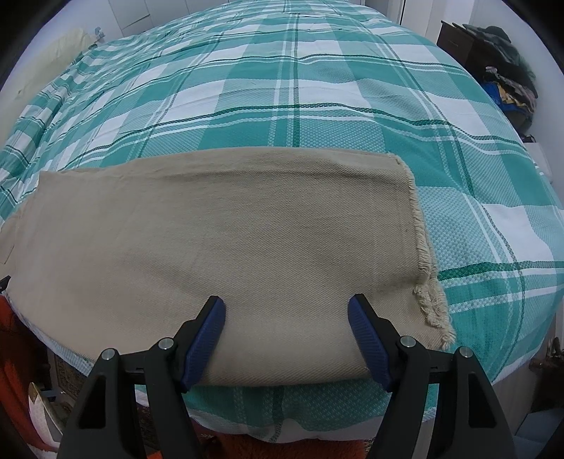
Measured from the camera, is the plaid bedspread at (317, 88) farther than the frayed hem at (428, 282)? yes
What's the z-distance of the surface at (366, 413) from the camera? Looks like 8.3 centimeters.
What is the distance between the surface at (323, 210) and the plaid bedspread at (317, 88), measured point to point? approx 17.5 centimeters
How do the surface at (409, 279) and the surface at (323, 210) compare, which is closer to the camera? Should be the surface at (409, 279).
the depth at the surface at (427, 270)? Roughly 10.2 centimeters from the viewpoint.
